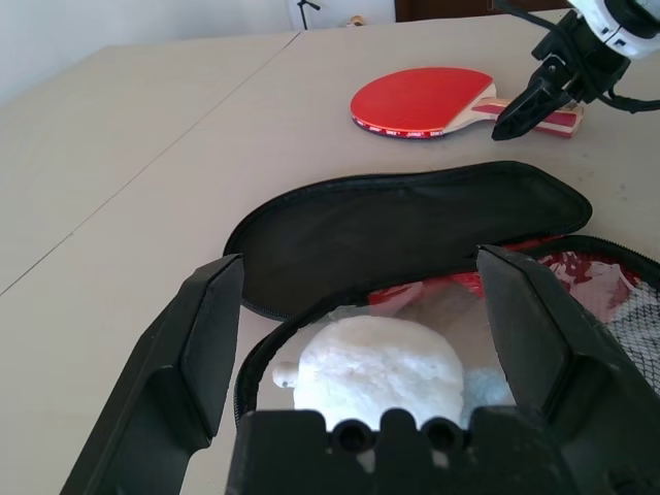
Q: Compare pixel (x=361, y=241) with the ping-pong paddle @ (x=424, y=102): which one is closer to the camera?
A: pixel (x=361, y=241)
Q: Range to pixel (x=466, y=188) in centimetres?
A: about 35.4 cm
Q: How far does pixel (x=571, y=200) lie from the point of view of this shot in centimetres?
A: about 31.4 cm
